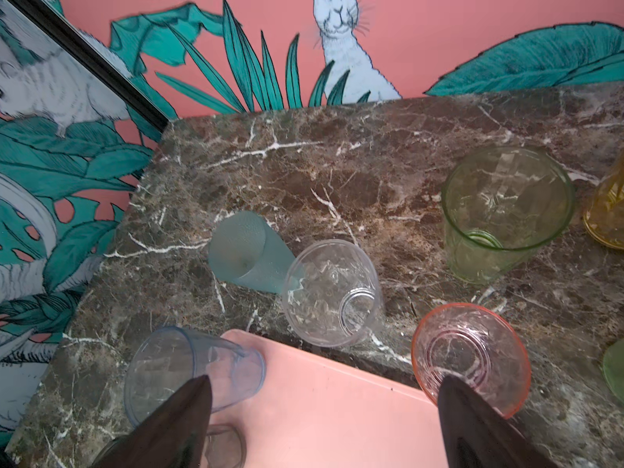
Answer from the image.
Tell me how far into the scene point (253, 335) sits, measured from the camera. 14.4 in
Tell me how far into the scene point (27, 382) sits, measured from the camera. 21.5 in
Tell me how far into the scene point (126, 29) sits, measured from the camera. 20.0 in
Tell me how far into the scene point (598, 351) sits, measured from the camera. 9.3 in
Tell me how far into the scene point (482, 71) sits, measured from the camera. 14.9 in
Tell me how far into the scene point (62, 29) sits, measured from the camera. 21.1 in
Compute the depth of point (186, 218) in camera coordinates. 20.9 in
How far do you reckon point (186, 218) is from point (27, 382)? 17.9 in
